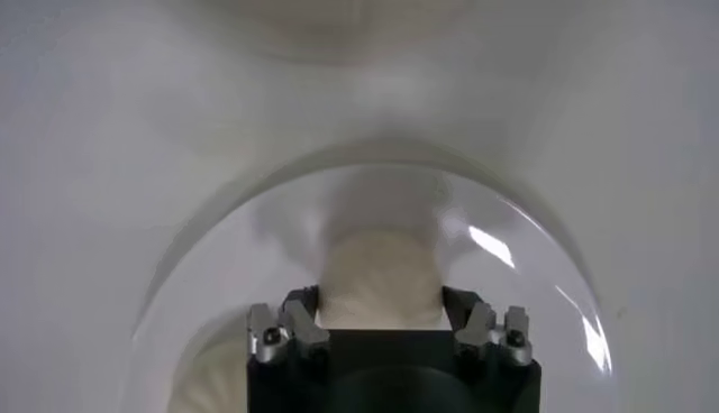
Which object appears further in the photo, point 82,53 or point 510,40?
point 510,40

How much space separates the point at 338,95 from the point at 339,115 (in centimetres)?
1.3

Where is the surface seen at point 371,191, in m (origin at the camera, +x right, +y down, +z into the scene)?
(0.005, -0.012, 0.234)

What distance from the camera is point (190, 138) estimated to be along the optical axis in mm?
243

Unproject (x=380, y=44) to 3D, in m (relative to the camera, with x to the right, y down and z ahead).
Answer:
(0.012, -0.117, 0.260)

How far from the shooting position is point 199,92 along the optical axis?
24.5 cm

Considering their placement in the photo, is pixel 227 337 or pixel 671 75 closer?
pixel 227 337

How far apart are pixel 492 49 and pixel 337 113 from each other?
0.12 m

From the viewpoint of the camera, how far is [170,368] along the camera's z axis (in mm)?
218

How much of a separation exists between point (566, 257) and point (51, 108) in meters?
0.35

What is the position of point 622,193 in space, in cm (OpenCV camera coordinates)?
(19.4, -1.3, 27.7)

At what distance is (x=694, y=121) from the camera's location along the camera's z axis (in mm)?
286

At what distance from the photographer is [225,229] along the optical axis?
218mm

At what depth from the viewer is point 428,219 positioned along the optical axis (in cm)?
24.3

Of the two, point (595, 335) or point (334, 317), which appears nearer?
point (334, 317)

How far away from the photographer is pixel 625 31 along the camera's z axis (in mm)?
281

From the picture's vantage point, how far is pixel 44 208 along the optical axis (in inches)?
9.11

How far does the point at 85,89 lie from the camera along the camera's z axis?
0.779ft

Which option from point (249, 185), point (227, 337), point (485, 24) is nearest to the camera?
point (227, 337)

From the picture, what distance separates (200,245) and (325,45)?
15.6 cm

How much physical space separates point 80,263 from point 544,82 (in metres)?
0.34

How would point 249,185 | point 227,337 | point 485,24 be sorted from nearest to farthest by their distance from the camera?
point 227,337, point 249,185, point 485,24

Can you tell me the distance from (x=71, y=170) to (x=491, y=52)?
29.4 cm
